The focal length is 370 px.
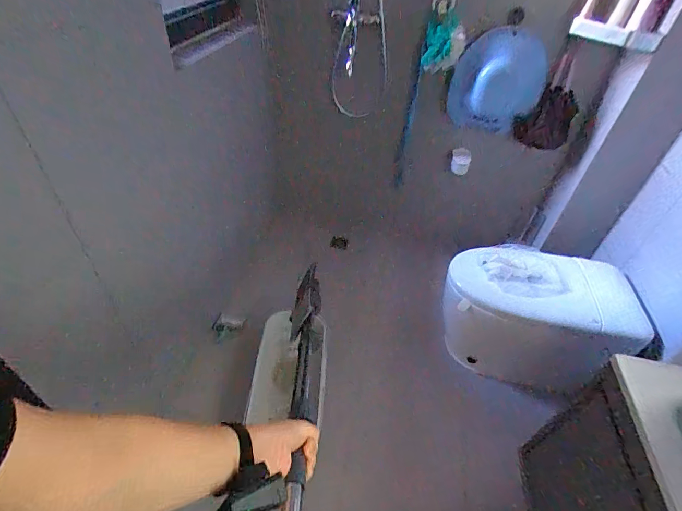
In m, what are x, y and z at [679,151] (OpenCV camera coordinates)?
(1.198, -0.367, 1.322)

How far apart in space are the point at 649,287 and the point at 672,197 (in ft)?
1.194

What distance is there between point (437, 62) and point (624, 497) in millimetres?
1346

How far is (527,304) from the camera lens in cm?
132.0

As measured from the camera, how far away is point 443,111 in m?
1.535

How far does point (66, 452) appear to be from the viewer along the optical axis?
0.275 meters

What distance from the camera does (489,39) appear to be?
1.302m

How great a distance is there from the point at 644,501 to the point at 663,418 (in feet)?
0.495

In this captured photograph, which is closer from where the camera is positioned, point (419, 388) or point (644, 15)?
point (644, 15)

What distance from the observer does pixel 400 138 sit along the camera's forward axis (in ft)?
5.321

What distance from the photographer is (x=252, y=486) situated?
0.394 meters

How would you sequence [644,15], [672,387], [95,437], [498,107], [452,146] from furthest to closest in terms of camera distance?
[452,146] > [498,107] > [644,15] > [672,387] > [95,437]

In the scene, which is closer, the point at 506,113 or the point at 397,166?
the point at 506,113

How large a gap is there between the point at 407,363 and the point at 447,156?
0.949m

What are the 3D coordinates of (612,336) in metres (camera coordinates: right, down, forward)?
(0.916, 0.272, 1.259)

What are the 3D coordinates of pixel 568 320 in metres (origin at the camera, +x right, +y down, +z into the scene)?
(0.776, 0.221, 1.271)

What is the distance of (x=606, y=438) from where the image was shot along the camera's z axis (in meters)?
0.744

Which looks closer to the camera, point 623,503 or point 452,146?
point 623,503

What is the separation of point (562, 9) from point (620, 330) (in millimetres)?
1094

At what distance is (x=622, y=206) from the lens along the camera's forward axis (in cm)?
150.8

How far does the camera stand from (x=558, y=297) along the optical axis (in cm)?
130.8

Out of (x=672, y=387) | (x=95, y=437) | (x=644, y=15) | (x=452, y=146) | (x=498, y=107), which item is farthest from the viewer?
(x=452, y=146)

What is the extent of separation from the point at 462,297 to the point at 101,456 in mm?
1294
